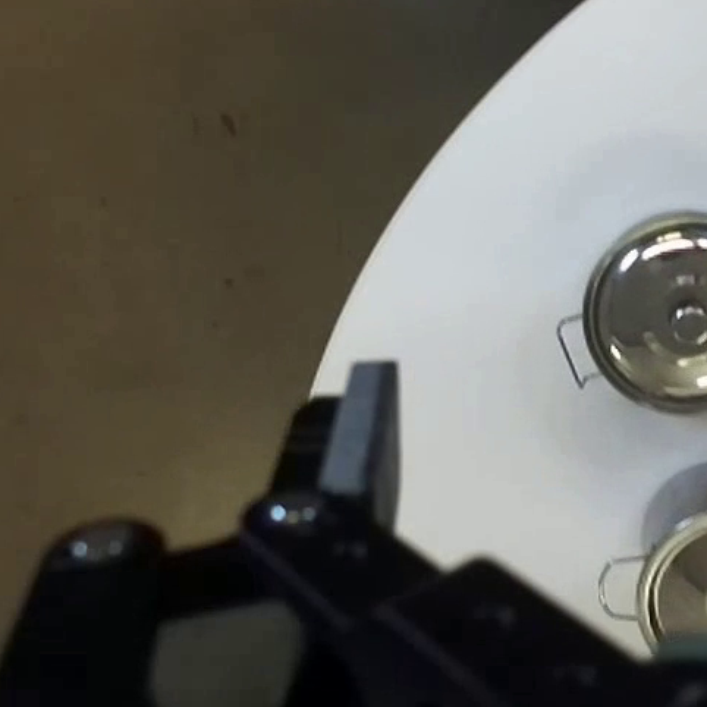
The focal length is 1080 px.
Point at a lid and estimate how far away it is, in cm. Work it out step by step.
Position in the image: (691, 298)
Edges: (690, 213), (690, 409)
Apparent size = 409 − 213 = 196 px
Physical size ≈ 9.0 cm
Distance = focal length × physical size ÷ apparent size = 1080 × 9.0 ÷ 196 = 49.6 cm
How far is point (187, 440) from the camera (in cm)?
158.0
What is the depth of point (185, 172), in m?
1.480
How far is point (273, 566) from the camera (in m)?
0.108
